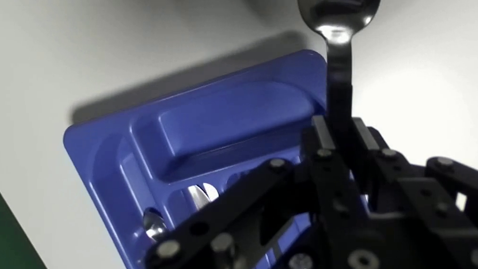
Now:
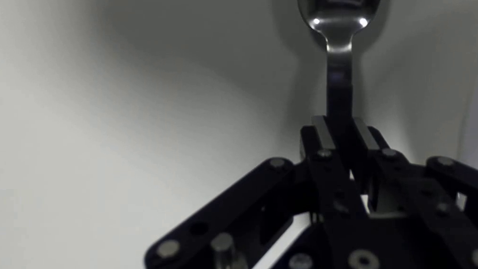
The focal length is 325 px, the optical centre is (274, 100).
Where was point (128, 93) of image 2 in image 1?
out of view
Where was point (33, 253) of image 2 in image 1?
[30, 82]
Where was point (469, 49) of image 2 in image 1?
out of view
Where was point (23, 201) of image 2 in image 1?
[16, 48]
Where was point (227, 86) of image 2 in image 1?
out of view
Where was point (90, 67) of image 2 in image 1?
out of view
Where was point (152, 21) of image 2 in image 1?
out of view
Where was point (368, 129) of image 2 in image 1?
on the gripper
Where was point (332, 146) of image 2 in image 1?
on the gripper
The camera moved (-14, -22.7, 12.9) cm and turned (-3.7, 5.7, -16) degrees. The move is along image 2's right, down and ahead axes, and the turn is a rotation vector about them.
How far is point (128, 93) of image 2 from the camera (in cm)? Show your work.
Same point in image 1: out of view, so can't triangulate
Estimated depth ~ 17.9 cm
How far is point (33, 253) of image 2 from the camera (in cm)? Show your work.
Same point in image 1: (30, 82)
Lens distortion: small
Without the rotation = (30, 82) rotated by (3.7, -5.7, 16) degrees = (-9, -19)
Parallax in y = -19 - 253 = -272 px
Pixels from centre = -19 - 100 = -119 px
Depth = (focal length * move down - pixels from centre * move ahead) / parallax = (325 * (-22.7) - (-119) * 12.9) / (-272) = (-7377.5 - (-1535.1)) / (-272) = -5842.4 / (-272) = 21.5 cm
